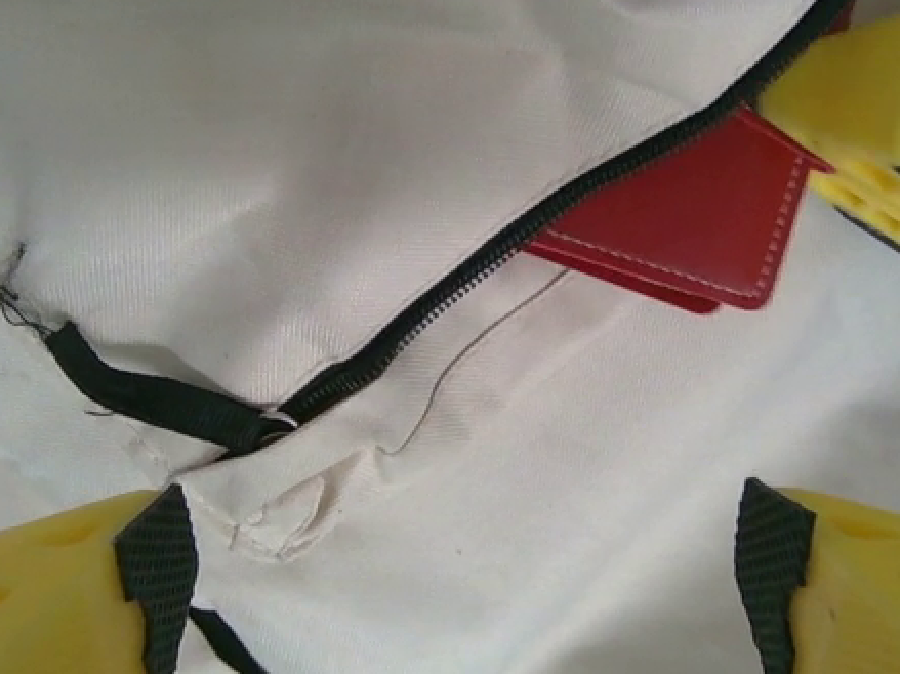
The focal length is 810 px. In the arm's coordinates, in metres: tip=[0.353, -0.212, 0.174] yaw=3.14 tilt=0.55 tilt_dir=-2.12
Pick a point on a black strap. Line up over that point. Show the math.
Black strap: pixel (218, 632)
Where the gripper would land: (347, 400)
Gap right in the image ≈ -0.027 m
Gap up in the image ≈ -0.065 m
Image right, in the arm's axes = (cos(yaw), sin(yaw)) = (cos(3.14), sin(3.14)) = (-1.000, 0.002)
Image up, in the arm's axes = (-sin(yaw), cos(yaw)) = (-0.002, -1.000)
Move = gap right * image right + gap up * image up = -0.027 * (-1.000, 0.002) + (-0.065) * (-0.002, -1.000) = (0.027, 0.065) m
Target = tip + move = (0.353, -0.212) + (0.027, 0.065) = (0.380, -0.147) m
Distance to move = sqrt(0.027^2 + 0.065^2) = 0.070 m
Lined up before moving (within 0.02 m)? 0.070 >= 0.02, so no
